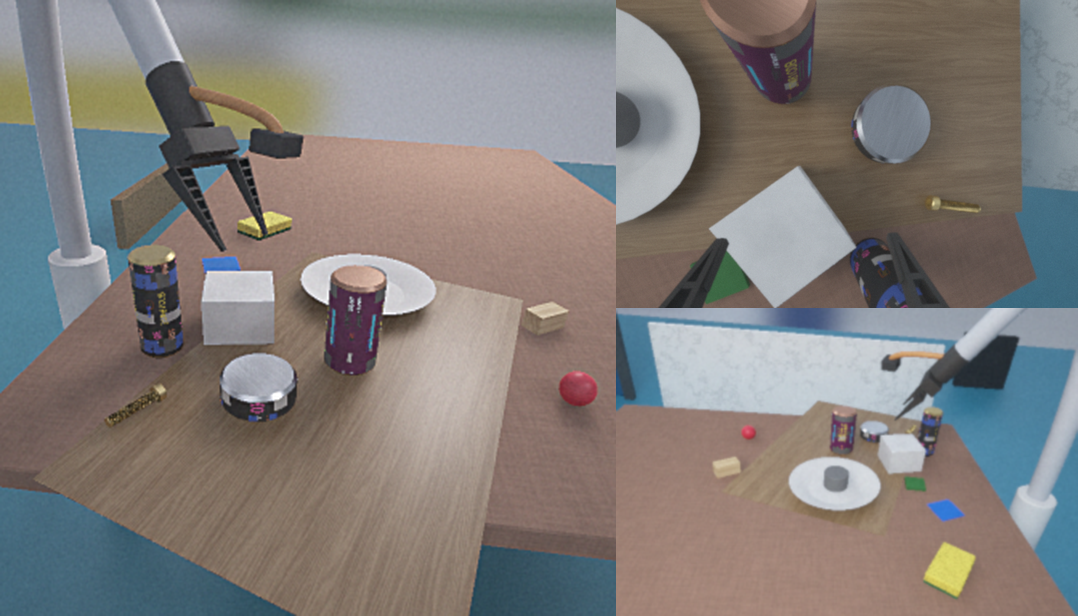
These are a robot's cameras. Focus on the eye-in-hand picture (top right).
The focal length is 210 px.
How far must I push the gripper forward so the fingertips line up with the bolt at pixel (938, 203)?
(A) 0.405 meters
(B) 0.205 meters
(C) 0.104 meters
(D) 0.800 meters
(C)
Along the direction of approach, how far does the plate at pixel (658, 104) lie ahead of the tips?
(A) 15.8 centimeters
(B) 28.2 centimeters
(A)
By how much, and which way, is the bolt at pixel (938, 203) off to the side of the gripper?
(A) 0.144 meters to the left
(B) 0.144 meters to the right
(B)
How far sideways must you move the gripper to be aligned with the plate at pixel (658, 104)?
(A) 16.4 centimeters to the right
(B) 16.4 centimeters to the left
(B)
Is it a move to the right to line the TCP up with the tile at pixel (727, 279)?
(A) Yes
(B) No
(B)
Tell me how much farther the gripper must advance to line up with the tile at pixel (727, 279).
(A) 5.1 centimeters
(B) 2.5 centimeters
(A)
